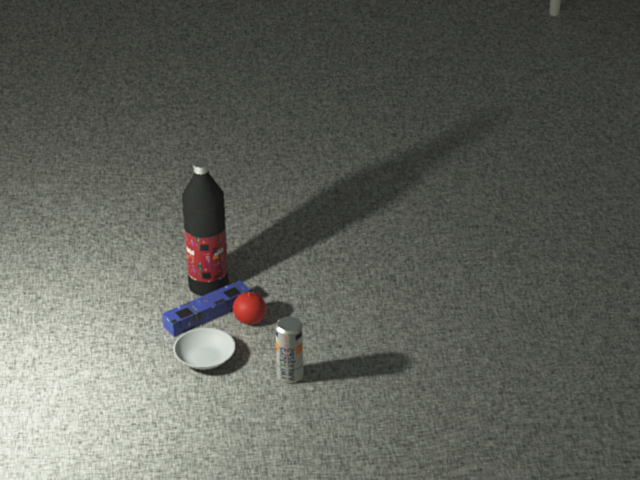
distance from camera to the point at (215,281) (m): 3.29
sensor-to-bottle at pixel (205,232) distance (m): 3.21
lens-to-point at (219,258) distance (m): 3.26
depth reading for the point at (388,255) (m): 3.42
